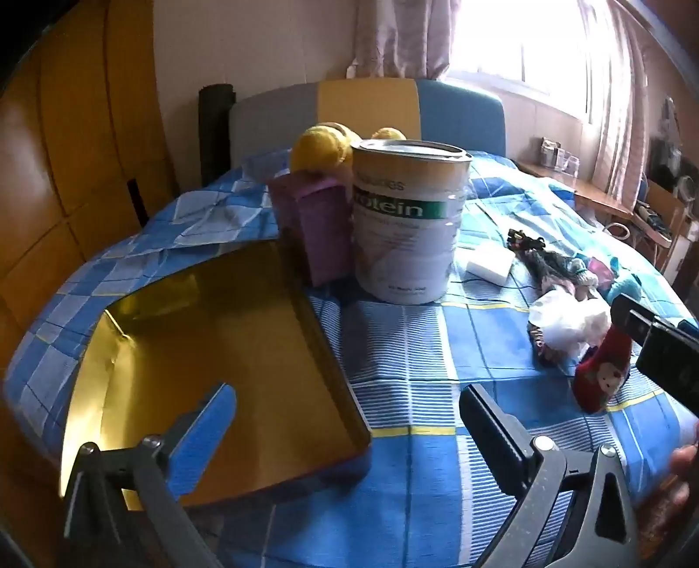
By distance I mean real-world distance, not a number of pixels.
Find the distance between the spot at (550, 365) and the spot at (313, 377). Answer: About 24.2 centimetres.
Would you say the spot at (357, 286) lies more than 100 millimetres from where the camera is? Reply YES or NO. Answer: YES
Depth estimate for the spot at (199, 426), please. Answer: It's about 7.7 centimetres away.
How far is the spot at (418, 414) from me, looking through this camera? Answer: About 19.2 centimetres from the camera.
